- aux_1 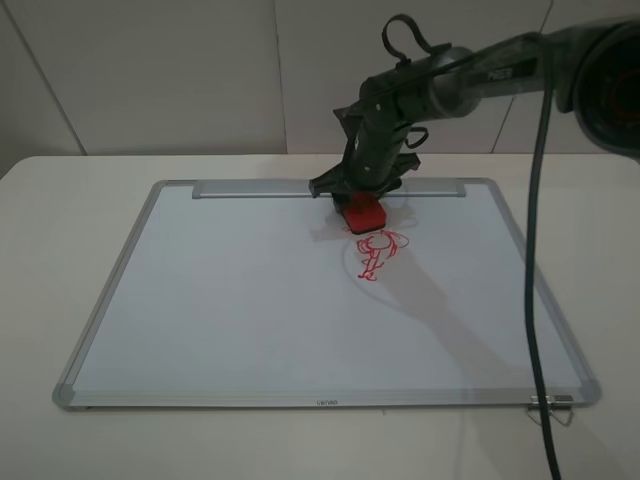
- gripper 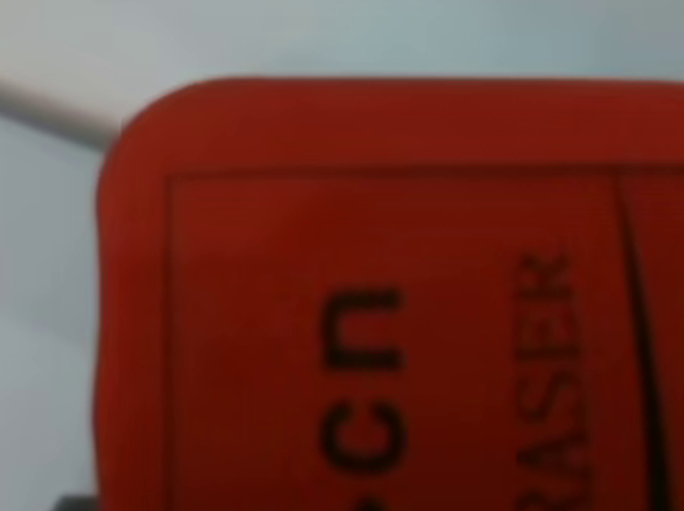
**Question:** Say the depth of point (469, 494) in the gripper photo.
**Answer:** 11.1 cm

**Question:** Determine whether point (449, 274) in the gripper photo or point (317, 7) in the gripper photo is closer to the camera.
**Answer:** point (449, 274) in the gripper photo

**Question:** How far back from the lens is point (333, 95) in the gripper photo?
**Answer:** 11.2 cm

